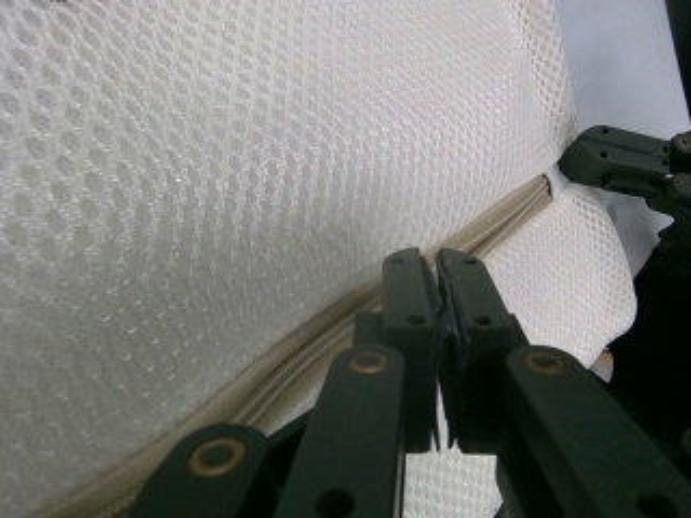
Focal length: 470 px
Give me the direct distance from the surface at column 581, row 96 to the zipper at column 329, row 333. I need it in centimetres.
20.0
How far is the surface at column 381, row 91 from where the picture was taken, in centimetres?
13.4
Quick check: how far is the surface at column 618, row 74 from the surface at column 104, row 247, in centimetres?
28.3
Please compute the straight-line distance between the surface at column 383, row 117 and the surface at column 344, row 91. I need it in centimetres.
1.4
